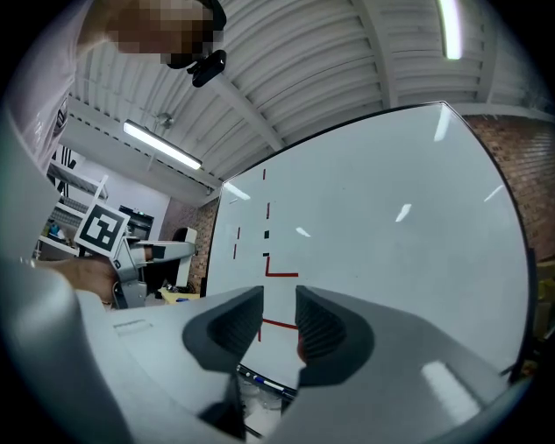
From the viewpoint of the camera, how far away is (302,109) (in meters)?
1.28

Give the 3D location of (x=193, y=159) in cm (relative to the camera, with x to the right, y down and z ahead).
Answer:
(-113.6, -84.0, 151.9)

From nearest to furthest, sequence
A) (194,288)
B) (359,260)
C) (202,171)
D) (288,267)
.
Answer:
(359,260), (288,267), (194,288), (202,171)

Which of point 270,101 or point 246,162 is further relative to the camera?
point 246,162

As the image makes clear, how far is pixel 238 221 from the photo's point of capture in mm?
581

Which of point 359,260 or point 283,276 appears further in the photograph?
point 283,276

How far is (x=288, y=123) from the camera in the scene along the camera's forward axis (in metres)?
1.49

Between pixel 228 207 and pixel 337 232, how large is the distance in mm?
545

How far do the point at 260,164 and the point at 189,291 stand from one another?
2.38 meters

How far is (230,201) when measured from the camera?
0.68m

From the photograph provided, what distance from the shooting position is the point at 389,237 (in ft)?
0.81

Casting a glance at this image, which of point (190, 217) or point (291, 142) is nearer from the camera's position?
point (291, 142)

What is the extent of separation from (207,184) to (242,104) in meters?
1.83

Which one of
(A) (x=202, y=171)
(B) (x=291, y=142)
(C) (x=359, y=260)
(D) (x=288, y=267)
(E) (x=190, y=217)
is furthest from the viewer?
(E) (x=190, y=217)

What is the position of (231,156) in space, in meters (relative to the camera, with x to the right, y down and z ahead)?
(-0.759, -1.095, 2.011)

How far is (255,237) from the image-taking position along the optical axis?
1.595 ft

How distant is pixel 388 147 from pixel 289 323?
58.4 cm

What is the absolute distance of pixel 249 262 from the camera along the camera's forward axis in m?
0.47

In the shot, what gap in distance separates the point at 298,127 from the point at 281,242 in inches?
68.81

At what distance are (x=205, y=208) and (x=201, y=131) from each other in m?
1.51

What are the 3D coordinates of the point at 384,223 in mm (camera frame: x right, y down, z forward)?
(251, 4, 262)

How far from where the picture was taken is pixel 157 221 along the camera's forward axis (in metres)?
5.48

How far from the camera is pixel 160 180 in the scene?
6.415 ft
